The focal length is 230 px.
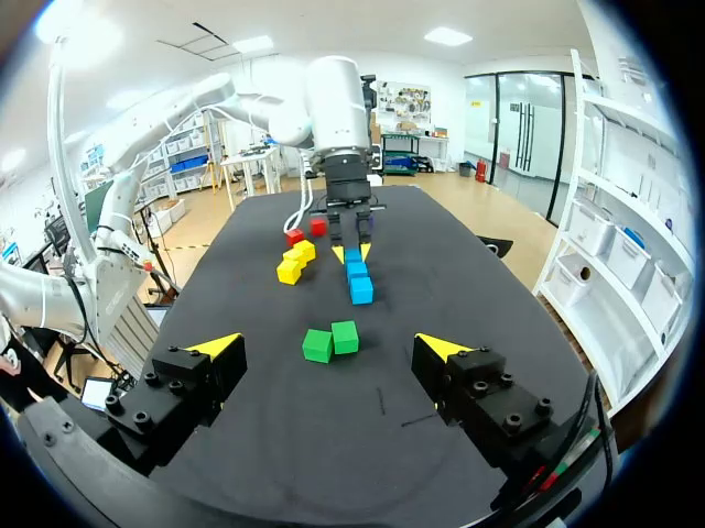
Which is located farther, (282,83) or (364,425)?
(282,83)

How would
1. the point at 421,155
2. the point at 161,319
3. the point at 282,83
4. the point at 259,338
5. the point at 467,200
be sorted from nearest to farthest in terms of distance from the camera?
1. the point at 259,338
2. the point at 161,319
3. the point at 467,200
4. the point at 282,83
5. the point at 421,155

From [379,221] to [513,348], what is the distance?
443 millimetres

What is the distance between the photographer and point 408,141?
159.20 inches

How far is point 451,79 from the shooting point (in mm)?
3409

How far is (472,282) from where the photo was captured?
38.2 centimetres

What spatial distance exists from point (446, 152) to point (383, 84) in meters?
1.971

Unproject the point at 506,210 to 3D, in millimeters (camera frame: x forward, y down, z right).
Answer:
(2609, -633, 2395)

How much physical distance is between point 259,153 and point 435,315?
2479mm

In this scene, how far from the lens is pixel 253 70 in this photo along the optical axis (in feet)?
9.788

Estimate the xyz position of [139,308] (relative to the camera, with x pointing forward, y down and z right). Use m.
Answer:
(0.498, 0.160, -0.591)

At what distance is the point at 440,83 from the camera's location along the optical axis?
3480mm

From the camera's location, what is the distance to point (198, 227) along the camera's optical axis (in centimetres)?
247.2

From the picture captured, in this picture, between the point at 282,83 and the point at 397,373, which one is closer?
the point at 397,373

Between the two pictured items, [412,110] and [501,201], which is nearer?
[501,201]

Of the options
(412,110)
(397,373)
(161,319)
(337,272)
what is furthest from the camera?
(412,110)

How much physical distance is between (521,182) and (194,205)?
5.514m

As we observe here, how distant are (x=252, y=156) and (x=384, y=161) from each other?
104.53 inches

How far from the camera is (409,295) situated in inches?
14.42

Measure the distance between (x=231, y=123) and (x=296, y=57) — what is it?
1765 mm

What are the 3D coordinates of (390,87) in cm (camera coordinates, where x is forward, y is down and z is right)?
(358.7, -328.3, 105.2)

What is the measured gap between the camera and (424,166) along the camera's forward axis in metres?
4.178

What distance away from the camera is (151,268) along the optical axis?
50.2cm
